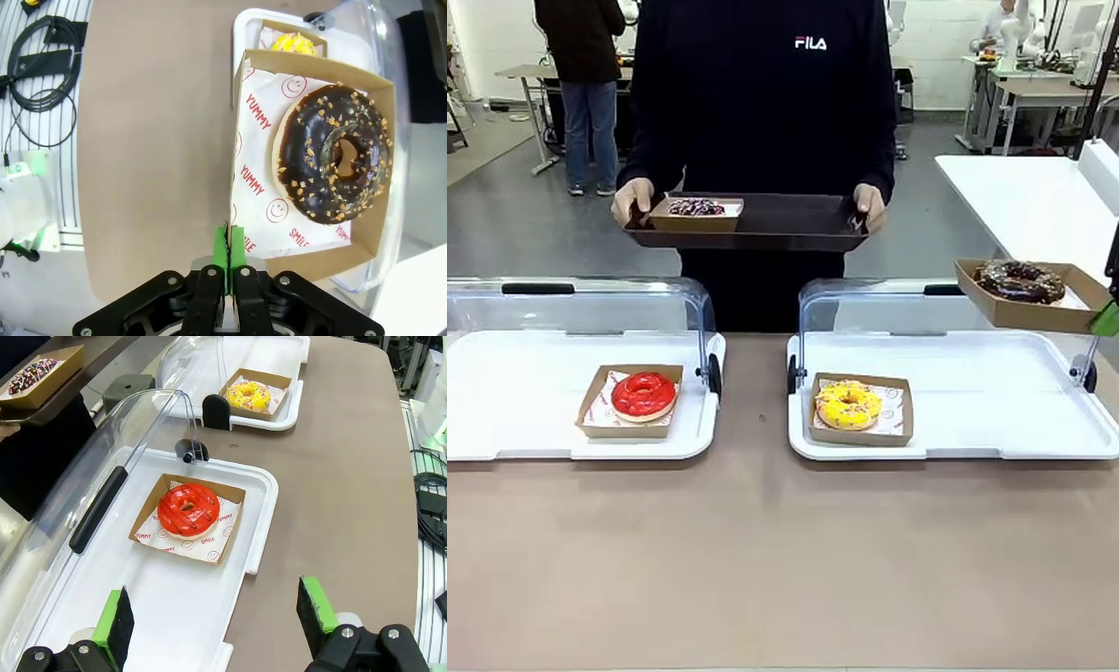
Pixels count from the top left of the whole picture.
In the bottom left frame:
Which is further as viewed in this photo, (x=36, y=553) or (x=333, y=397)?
(x=333, y=397)

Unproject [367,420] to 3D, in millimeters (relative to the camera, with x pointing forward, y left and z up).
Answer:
(609, -317, 181)

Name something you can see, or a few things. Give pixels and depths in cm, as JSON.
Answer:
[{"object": "red donut", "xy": [188, 509], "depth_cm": 45.5}]

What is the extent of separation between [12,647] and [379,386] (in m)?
0.871

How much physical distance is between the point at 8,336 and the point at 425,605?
0.945 meters

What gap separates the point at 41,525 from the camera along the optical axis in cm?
28.7

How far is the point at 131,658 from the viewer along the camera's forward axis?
1.161 feet

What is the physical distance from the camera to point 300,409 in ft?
2.075

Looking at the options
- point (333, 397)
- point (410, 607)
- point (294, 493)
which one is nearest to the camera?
point (410, 607)

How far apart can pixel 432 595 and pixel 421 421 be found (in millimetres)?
528

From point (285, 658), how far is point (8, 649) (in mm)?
317

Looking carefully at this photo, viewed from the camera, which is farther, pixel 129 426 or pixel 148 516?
pixel 148 516

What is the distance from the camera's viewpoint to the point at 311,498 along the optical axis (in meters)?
0.498

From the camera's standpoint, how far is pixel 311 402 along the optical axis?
2.113ft

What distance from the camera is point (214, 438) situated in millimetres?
589

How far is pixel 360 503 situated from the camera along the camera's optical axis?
1.603 ft

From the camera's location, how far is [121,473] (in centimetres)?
28.1

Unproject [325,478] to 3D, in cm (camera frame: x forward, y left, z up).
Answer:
(52.1, -18.0, 4.3)
